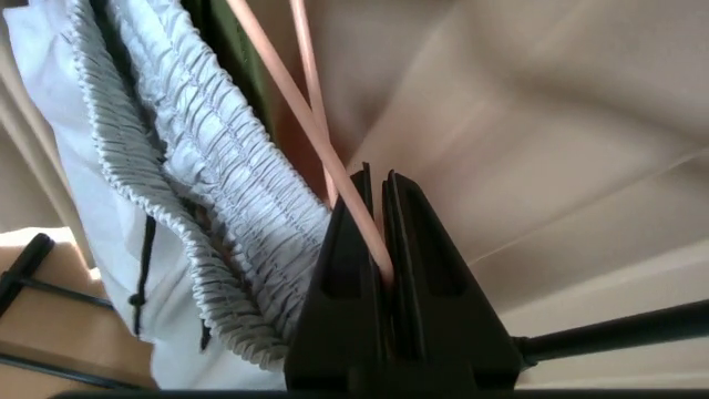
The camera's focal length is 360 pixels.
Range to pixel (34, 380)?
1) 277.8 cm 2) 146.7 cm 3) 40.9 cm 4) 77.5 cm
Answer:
4
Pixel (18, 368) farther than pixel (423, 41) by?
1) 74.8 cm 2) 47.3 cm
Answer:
2
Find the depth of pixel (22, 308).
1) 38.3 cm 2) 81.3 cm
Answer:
2
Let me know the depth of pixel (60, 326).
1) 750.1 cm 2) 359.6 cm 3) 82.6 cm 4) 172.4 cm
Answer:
3
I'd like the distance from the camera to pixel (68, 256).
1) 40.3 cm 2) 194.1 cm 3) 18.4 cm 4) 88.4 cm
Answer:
4
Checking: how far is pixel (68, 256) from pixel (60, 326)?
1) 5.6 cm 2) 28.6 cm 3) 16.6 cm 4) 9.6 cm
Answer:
3
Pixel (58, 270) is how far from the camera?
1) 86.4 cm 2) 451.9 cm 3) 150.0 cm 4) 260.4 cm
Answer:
1
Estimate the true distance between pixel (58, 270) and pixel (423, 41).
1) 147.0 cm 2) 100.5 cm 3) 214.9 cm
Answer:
2
